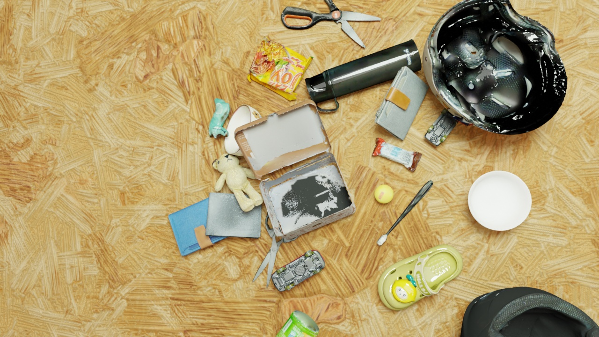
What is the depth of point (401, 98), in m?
0.88
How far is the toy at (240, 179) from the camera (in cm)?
94.4
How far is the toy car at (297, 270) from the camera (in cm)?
93.5
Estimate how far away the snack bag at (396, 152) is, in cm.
92.8
